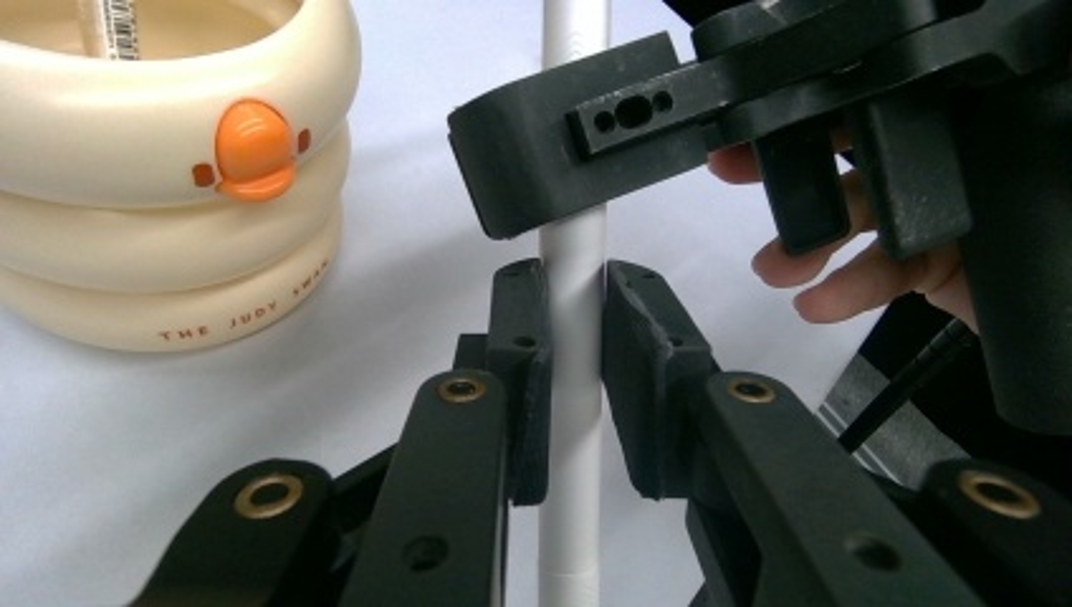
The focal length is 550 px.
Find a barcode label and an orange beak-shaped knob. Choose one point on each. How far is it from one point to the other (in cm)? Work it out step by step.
Barcode label: at (109, 29), depth ≈ 13.0 cm
Orange beak-shaped knob: at (256, 150), depth ≈ 10.9 cm
Gap across the image ≈ 5.8 cm
Depth gap = 13.0 - 10.9 = 2.1 cm
Straight-line distance = √(gap across the image² + depth gap²) = √(5.8² + 2.1²) = 6.2 cm
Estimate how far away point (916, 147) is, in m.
0.103
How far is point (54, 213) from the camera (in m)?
0.112
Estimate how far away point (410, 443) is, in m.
0.062
